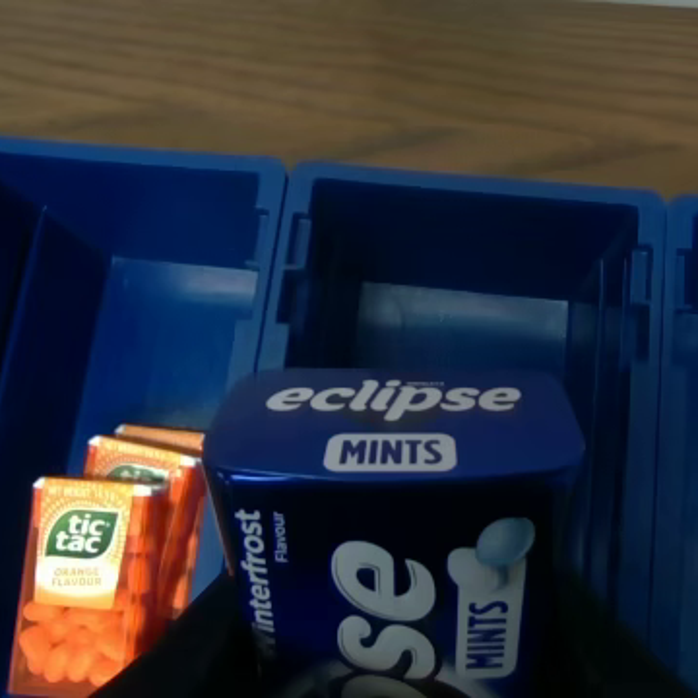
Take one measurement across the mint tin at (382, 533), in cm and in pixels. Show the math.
True size ≈ 3.3 cm
Edge pixels: (223, 533), (553, 533)
Apparent size = 553 − 223 = 330 px
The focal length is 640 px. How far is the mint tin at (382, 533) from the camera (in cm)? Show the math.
Distance = focal length × true size / apparent size = 640 × 3.3 / 330 = 6.4 cm
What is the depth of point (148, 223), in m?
0.210
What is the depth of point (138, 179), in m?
0.177
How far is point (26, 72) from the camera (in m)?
0.274
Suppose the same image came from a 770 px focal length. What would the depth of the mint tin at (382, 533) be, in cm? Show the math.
Distance = focal length × true size / apparent size = 770 × 3.3 / 330 = 7.7 cm
